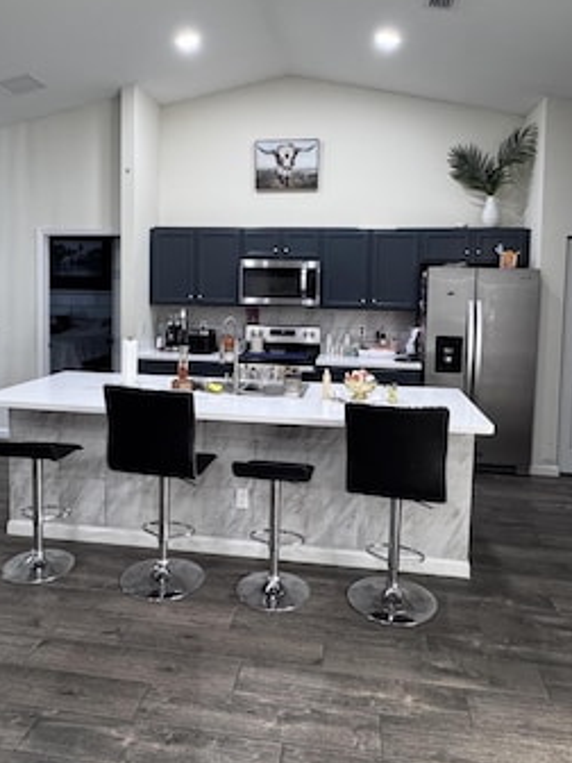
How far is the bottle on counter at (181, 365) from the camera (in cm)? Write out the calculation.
Opposite edges: (187, 345), (181, 390)
Real size: about 26.4 cm
Apparent size = sqrt((187 - 181)^2 + (390 - 345)^2) = 45 px
Focal length: about 630 px
Depth = focal length * real size / apparent size = 630 * 26.4 / 45 = 369.6 cm
